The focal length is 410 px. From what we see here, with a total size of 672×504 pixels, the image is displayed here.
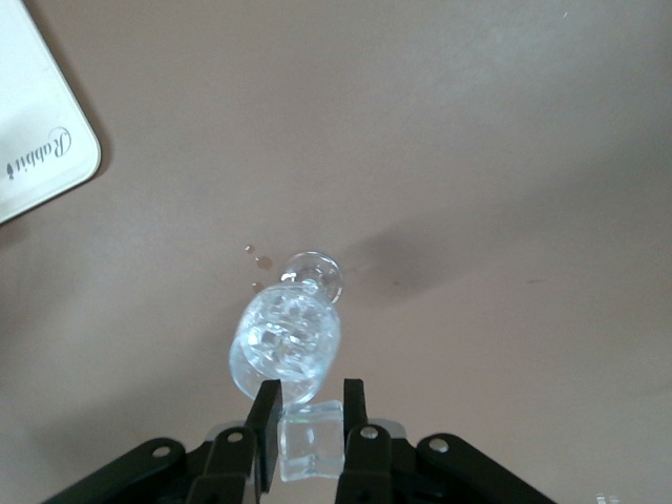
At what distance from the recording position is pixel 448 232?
1.436 feet

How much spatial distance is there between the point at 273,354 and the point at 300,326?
2.8 cm

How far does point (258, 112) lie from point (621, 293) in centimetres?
43.7

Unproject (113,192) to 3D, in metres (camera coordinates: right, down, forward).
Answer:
(-0.249, -0.068, 0.447)

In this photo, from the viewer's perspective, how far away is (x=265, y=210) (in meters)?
0.443

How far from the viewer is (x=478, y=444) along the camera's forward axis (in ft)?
1.615

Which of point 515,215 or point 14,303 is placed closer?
point 515,215

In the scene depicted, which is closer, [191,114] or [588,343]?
[191,114]

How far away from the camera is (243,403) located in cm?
49.7

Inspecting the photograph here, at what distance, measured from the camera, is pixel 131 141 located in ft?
1.424

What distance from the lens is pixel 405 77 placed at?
1.333 feet

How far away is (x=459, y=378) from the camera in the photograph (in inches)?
18.66

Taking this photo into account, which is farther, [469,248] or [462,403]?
[462,403]

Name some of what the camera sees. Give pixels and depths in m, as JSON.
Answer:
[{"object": "ice cube", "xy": [311, 440], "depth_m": 0.156}]

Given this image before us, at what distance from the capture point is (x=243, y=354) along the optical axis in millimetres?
286

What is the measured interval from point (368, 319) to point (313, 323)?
0.552ft

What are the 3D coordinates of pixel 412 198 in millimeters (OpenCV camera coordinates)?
(78, -58, 432)

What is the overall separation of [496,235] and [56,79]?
49.3cm
